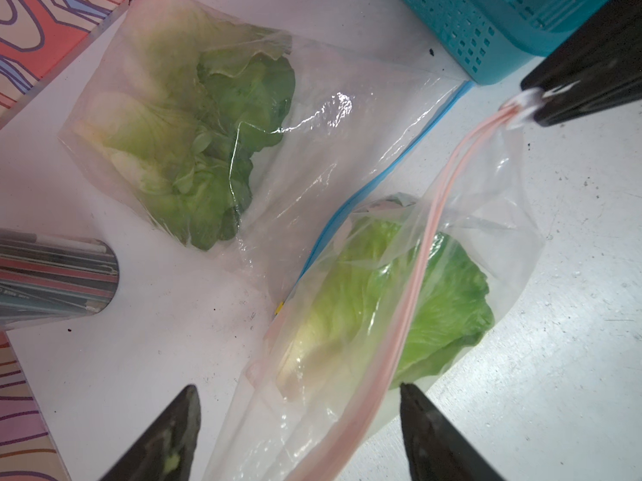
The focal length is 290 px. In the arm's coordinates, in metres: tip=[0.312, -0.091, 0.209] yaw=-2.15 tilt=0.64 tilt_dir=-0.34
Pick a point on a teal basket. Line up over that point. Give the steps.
Teal basket: pixel (497, 25)
Where the gripper would land: (333, 325)
Gap right in the picture: about 0.119 m
Gap up in the picture: about 0.196 m
Picture right, in the arm's axes = (cos(yaw), sin(yaw)) = (cos(-2.15), sin(-2.15)) = (-0.547, -0.837)
Picture up, in the arm's axes = (-sin(yaw), cos(yaw)) = (0.837, -0.547)
Move = gap right * picture right + gap up * picture up = 0.119 * (-0.547, -0.837) + 0.196 * (0.837, -0.547) = (0.099, -0.207) m
Target = tip + move = (0.312, -0.091) + (0.099, -0.207) = (0.411, -0.298) m
Distance to move = sqrt(0.099^2 + (-0.207)^2) = 0.229 m
Lined up already (within 0.02 m)? 0.229 >= 0.02, so no
